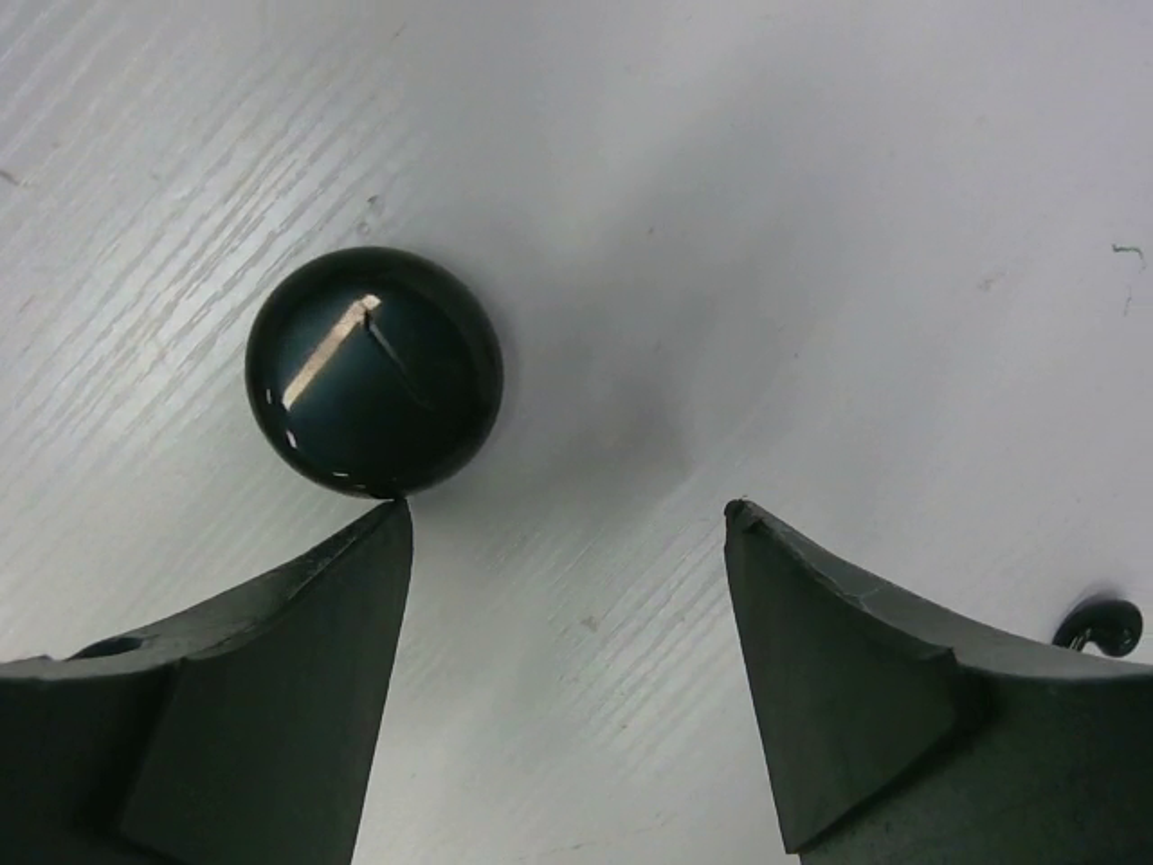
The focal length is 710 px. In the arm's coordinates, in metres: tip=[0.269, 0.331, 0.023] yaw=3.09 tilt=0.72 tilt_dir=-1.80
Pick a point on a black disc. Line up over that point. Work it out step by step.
Black disc: pixel (373, 377)
Where the gripper would land: (561, 501)
Offset right in the picture ≈ -0.038 m
Offset up in the picture ≈ 0.030 m
Picture right, in the arm's axes = (cos(yaw), sin(yaw)) = (cos(3.09), sin(3.09)) = (-0.999, 0.052)
Picture up, in the arm's axes = (-sin(yaw), cos(yaw)) = (-0.052, -0.999)
Move = offset right × picture right + offset up × picture up = -0.038 × (-0.999, 0.052) + 0.030 × (-0.052, -0.999) = (0.036, -0.032) m
Goal = tip + move = (0.269, 0.331) + (0.036, -0.032) = (0.305, 0.299) m
Length of the move = √(0.036² + (-0.032)²) = 0.048 m
Lined up before moving (within 0.02 m)? 0.048 ≥ 0.02, so no
